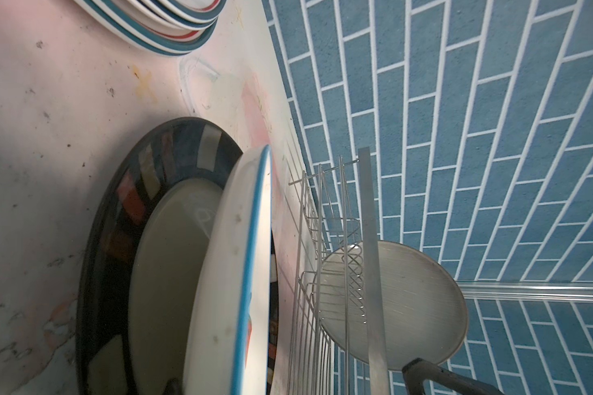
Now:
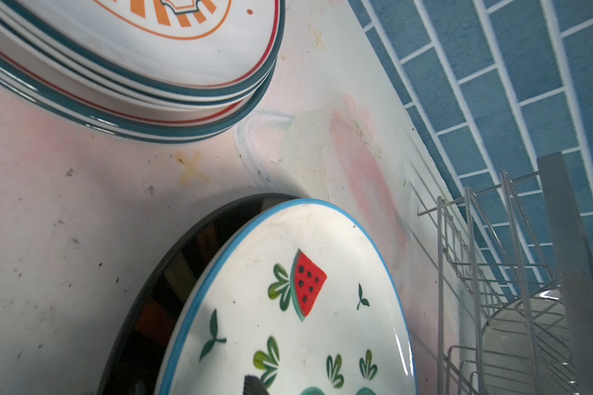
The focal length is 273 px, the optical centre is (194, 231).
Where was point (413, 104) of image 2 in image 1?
[293, 99]
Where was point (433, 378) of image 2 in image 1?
[288, 299]
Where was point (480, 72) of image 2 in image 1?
[334, 85]
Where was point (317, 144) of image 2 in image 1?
[234, 105]
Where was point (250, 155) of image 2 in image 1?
[188, 93]
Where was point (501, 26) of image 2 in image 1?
[349, 54]
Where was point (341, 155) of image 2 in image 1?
[248, 120]
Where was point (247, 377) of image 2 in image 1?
moved
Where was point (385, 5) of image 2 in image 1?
[284, 8]
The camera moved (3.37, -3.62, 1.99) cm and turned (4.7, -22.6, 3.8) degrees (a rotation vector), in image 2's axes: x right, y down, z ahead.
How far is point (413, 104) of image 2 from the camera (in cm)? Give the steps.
In image 1: (293, 99)
Lens distortion: small, but non-square pixels can throw off triangulation
Depth by eye ≈ 39.5 cm
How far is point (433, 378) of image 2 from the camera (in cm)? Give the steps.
In image 1: (288, 299)
Lens distortion: small, but non-square pixels can throw off triangulation
Depth by eye ≈ 28.8 cm
